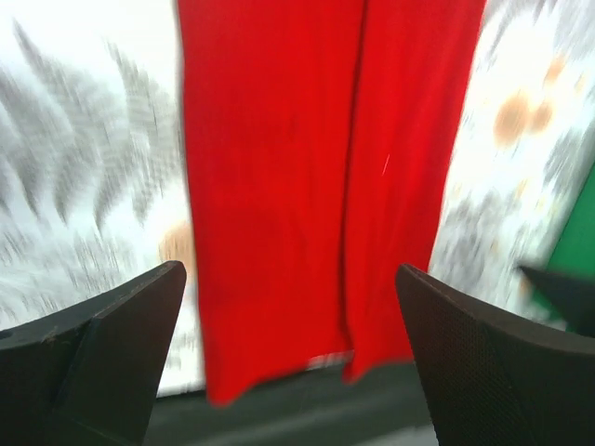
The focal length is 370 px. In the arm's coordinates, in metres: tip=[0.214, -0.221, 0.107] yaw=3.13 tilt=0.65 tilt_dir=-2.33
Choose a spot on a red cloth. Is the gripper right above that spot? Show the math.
Red cloth: at (323, 104)
Spot straight below the gripper: (220, 202)
Error right in the picture ≈ 0.069 m
Error up in the picture ≈ 0.055 m
Picture right, in the arm's axes = (cos(yaw), sin(yaw)) = (cos(3.13), sin(3.13)) = (-1.000, 0.012)
Picture up, in the arm's axes = (-sin(yaw), cos(yaw)) = (-0.012, -1.000)
Move = error right × picture right + error up × picture up = 0.069 × (-1.000, 0.012) + 0.055 × (-0.012, -1.000) = (-0.070, -0.054) m
Target = tip + move = (0.214, -0.221) + (-0.070, -0.054) = (0.144, -0.275) m
Distance to move = √((-0.070)² + (-0.054)²) = 0.088 m
Lined up (within 0.02 m)? 0.088 ≥ 0.02, so no
